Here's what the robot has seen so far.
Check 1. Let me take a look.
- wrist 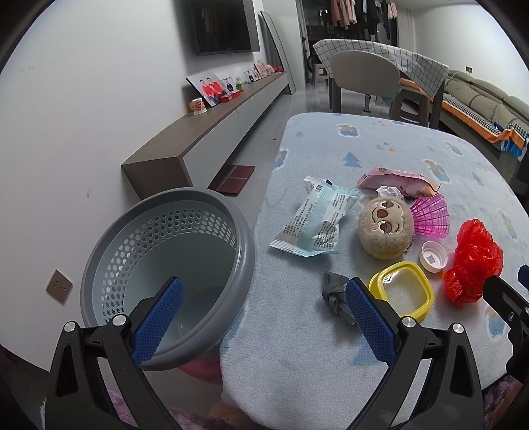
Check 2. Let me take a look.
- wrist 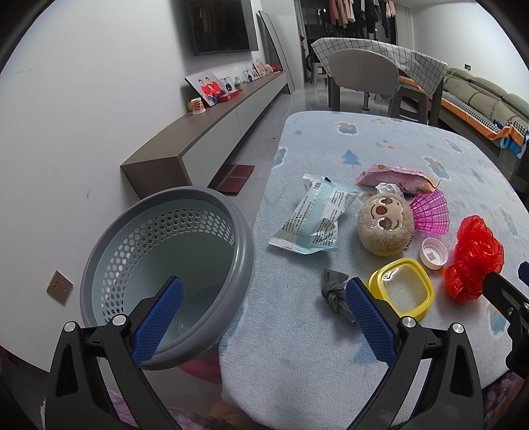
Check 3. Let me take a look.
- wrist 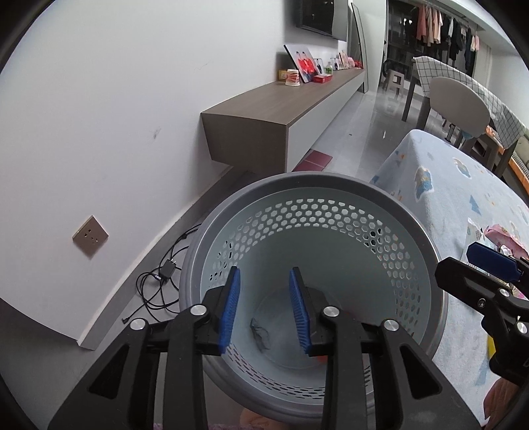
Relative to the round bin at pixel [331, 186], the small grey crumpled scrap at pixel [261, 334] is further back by ninety-seven millimetres.
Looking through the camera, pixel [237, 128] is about five hundred eighty-two millimetres away.
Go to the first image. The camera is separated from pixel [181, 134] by seven hundred twenty-one millimetres.
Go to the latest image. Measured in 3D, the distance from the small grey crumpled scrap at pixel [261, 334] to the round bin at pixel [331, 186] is two hundred ninety-one millimetres.
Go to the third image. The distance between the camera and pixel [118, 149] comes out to four hundred millimetres.
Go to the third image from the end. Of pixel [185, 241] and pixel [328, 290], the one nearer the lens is pixel [328, 290].
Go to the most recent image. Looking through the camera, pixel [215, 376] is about one hundred eight millimetres away.
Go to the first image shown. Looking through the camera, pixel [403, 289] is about one hundred sixty-three millimetres away.
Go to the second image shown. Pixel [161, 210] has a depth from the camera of three hundred fourteen millimetres.
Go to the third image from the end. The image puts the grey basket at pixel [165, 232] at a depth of three hundred thirty-nine millimetres.
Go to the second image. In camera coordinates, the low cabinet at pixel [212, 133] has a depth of seven hundred forty-four millimetres.
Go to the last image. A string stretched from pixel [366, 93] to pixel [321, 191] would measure three thousand ninety-four millimetres.
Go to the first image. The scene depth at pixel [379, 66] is six hundred eighteen millimetres.
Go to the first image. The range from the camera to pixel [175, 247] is three hundred sixty millimetres.
